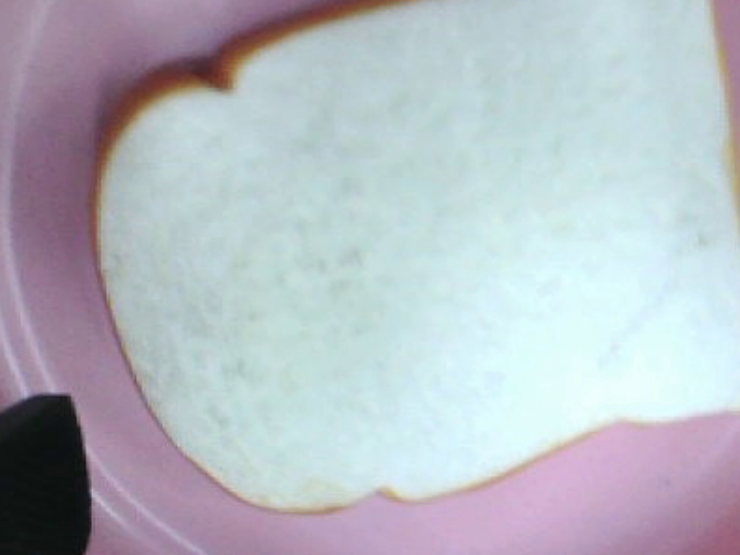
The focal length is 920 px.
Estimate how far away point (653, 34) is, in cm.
18.9
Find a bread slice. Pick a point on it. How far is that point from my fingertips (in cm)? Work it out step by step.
Where the fingertips would meet: pixel (457, 453), depth ~ 12.1 cm
Bread slice: pixel (430, 251), depth ~ 18.6 cm
Ahead = object depth - fingertip depth = 18.6 - 12.1 = 6.5 cm
Right of the fingertips ~ -0.5 cm
Down from the fingertips ~ -2.4 cm
Total distance = sqrt(ahead**2 + right**2 + down**2) = sqrt(6.5**2 + (-0.5)**2 + (-2.4)**2) = 6.9 cm
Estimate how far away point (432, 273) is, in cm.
18.7
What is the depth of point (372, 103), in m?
0.178
